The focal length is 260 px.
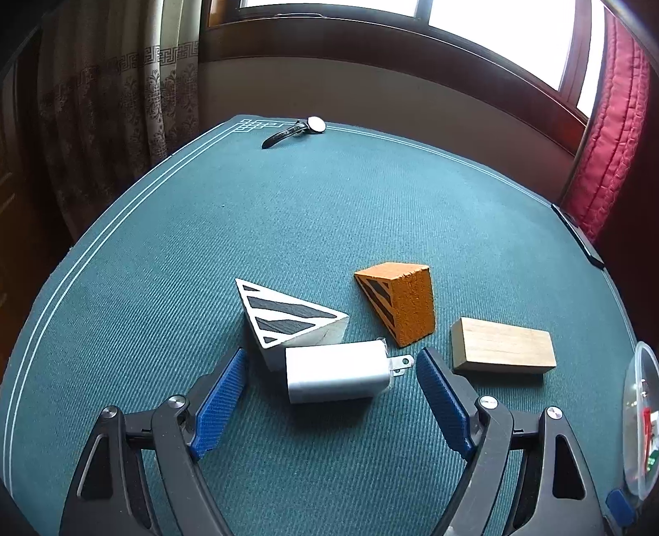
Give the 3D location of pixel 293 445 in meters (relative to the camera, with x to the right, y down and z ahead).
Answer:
(-0.017, 0.082, 0.098)

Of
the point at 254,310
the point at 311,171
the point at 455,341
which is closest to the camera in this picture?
the point at 254,310

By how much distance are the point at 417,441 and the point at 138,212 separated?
289mm

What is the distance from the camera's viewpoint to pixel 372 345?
0.105 m

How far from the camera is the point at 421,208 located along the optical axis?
242 millimetres

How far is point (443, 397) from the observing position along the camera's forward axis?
0.080 m

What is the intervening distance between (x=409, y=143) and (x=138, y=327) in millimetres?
439

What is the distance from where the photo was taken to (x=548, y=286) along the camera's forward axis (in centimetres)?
19.7

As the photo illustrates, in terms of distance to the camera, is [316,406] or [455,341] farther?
[455,341]

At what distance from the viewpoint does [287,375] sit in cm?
9.5

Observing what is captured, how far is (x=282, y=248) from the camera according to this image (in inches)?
7.14

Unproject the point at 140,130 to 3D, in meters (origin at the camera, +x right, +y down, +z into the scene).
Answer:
(-0.507, -0.377, 0.476)

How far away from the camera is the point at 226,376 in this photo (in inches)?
3.42

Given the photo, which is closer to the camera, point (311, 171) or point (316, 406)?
point (316, 406)

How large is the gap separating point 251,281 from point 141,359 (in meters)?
0.086

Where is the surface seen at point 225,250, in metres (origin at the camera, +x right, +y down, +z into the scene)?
(-0.074, -0.013, 0.175)

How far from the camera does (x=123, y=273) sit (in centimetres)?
14.9

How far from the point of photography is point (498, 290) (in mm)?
180

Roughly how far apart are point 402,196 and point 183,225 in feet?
0.689

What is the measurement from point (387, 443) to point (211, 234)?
0.600 feet

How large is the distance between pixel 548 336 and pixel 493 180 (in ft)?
1.031

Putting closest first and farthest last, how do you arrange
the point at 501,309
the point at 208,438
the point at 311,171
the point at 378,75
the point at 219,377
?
the point at 208,438
the point at 219,377
the point at 501,309
the point at 311,171
the point at 378,75

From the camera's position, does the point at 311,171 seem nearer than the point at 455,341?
No
